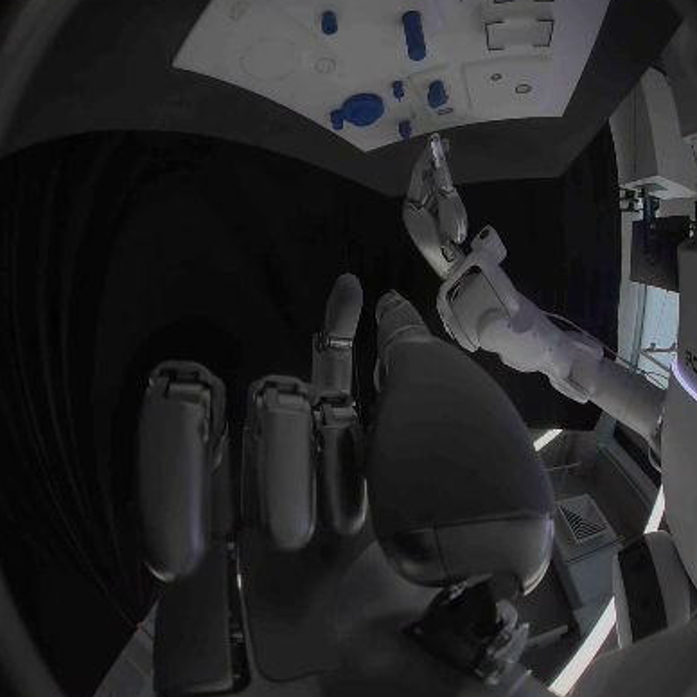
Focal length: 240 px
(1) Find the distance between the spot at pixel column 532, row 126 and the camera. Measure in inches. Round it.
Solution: Roughly 12 inches from the viewpoint.
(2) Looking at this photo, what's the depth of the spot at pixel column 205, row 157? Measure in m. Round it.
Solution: Approximately 0.29 meters.
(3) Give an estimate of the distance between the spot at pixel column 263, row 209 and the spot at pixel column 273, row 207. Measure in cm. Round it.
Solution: My estimate is 3 centimeters.
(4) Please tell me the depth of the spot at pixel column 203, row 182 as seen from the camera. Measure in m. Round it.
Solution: Somewhere near 0.30 meters.
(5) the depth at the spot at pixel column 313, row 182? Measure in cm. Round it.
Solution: 50 centimeters, roughly.
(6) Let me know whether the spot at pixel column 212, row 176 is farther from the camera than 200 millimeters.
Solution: Yes
